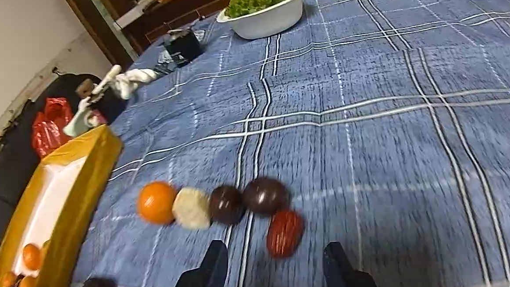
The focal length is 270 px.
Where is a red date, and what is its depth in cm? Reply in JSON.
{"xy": [284, 234], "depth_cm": 14.8}
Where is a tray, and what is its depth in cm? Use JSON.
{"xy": [62, 209], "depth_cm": 22.1}
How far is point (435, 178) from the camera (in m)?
0.145
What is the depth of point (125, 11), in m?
1.126
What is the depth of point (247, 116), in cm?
24.9
